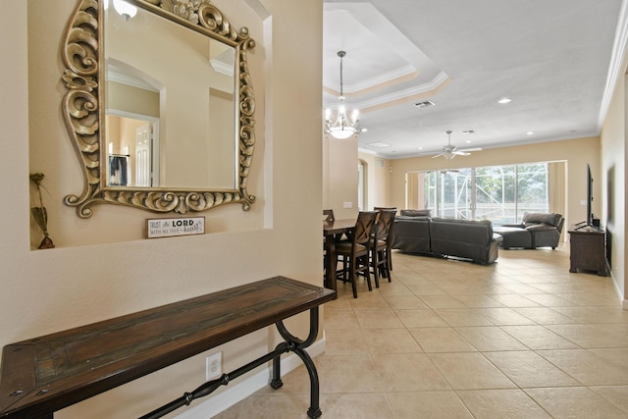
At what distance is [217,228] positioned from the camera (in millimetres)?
1580

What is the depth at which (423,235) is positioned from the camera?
18.7 ft

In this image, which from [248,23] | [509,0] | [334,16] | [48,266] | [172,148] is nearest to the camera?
[48,266]

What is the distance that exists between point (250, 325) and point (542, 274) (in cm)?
504

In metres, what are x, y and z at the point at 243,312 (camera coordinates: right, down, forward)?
(-0.30, 0.44, 1.24)

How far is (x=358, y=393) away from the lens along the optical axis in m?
1.73

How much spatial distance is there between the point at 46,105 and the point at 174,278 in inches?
32.9

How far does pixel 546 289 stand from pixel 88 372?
182 inches

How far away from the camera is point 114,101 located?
3.98 ft

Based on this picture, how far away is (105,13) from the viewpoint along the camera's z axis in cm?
117

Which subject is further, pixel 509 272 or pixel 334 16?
pixel 509 272

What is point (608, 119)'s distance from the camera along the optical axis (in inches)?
176

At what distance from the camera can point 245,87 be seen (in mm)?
1655

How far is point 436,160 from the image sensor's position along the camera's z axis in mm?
9367

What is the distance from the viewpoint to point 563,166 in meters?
8.38

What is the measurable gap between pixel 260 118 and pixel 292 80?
0.37 m

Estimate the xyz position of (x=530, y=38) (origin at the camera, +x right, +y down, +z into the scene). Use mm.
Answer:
(2095, -1654, 2799)

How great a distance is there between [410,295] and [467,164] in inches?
268

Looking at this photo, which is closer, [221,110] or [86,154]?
[86,154]

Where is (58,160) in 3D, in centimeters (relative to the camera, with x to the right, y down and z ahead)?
(-96, -18, 108)

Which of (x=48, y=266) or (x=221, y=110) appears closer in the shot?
(x=48, y=266)

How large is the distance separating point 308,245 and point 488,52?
2.89 meters

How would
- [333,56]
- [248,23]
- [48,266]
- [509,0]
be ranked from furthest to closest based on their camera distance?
[333,56], [509,0], [248,23], [48,266]
